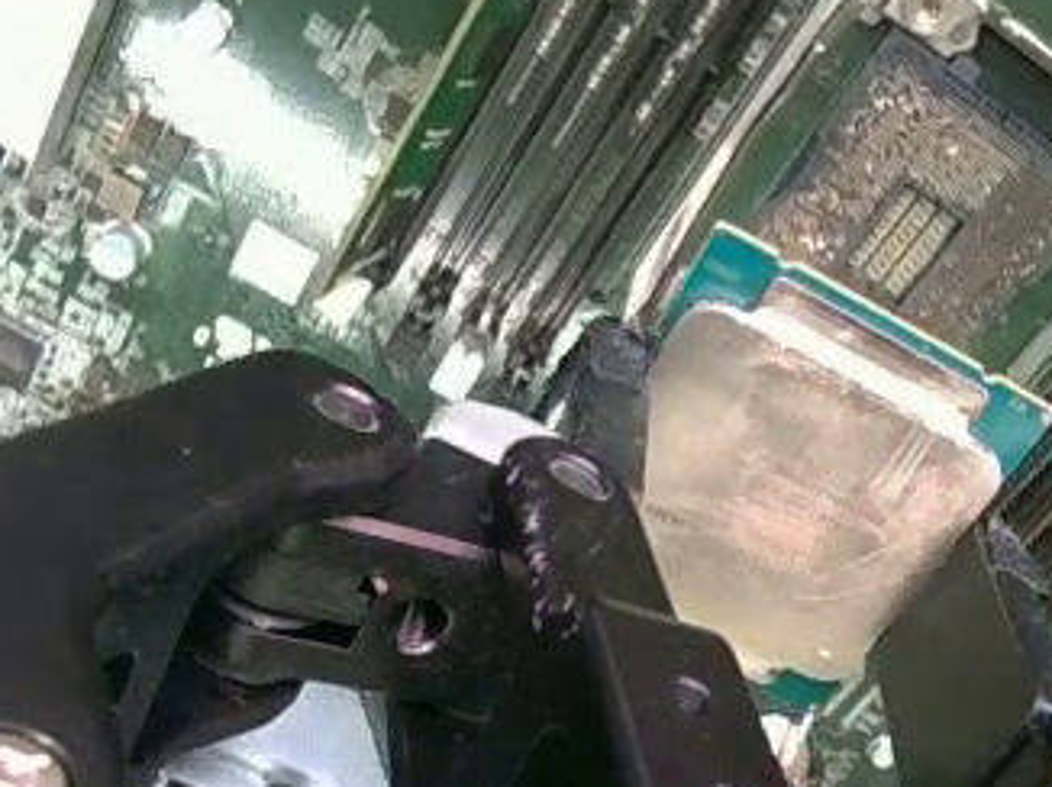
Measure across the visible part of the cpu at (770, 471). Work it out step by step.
Physical size ≈ 4.0 cm
Endpoints: (646, 397), (931, 568)
Size in the image = √((931 − 646)² + (568 − 397)²) = 332 px
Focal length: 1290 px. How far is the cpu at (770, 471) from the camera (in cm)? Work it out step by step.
Distance = focal length × physical size ÷ size in the image = 1290 × 4.0 ÷ 332 = 15.5 cm
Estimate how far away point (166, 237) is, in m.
0.23
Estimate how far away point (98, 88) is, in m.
0.22
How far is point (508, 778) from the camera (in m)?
0.10
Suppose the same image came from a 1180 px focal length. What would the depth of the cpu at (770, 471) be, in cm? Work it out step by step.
Distance = focal length × physical size ÷ size in the image = 1180 × 4.0 ÷ 332 = 14.2 cm
